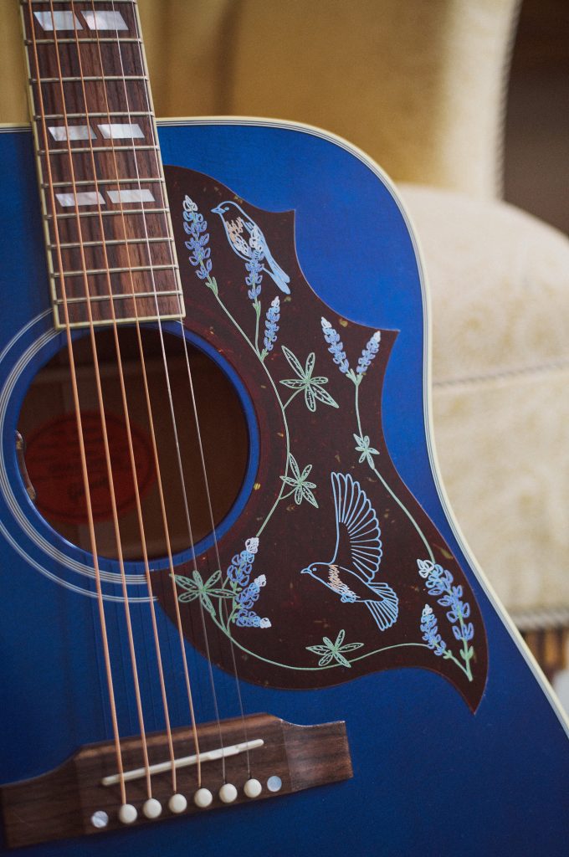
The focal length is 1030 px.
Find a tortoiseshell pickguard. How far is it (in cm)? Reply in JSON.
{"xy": [322, 445], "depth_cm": 43.0}
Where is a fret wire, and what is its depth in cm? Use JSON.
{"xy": [118, 296], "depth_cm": 42.3}
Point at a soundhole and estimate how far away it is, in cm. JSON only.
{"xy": [135, 442], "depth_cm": 48.3}
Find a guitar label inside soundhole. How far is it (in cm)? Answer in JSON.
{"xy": [67, 467], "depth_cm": 47.2}
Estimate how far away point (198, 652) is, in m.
0.398
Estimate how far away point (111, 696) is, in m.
0.385
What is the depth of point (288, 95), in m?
0.587
